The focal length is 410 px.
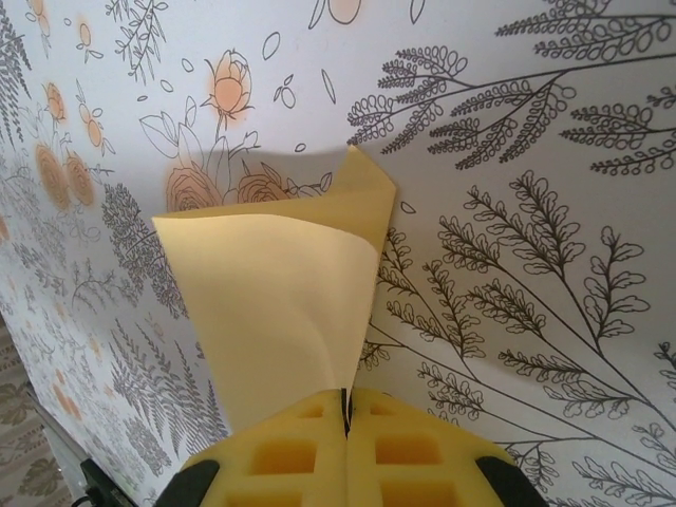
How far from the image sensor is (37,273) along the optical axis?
13.46 inches

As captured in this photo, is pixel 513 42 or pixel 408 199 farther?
pixel 408 199

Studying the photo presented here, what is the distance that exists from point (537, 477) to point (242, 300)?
0.104 m

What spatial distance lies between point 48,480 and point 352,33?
83.7 centimetres

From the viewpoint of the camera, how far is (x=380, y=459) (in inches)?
2.62

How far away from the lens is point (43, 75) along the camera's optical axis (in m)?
0.204

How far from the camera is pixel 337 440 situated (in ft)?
0.222

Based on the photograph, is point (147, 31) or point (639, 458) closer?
point (639, 458)

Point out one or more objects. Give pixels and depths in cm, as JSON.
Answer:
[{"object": "sheet", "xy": [275, 306], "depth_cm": 14.1}]

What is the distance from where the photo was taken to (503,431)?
0.341 ft

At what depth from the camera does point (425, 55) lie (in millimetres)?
85

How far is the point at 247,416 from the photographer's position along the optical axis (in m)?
0.192

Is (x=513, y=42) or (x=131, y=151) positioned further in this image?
(x=131, y=151)

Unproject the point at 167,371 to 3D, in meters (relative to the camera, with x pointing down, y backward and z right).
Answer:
(0.067, -0.232, -0.098)

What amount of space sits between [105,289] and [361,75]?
0.227 metres

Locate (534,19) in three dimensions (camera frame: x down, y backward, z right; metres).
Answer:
(-0.041, -0.071, 0.034)

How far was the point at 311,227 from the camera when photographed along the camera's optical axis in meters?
0.114

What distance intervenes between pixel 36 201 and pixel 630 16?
33.3 cm
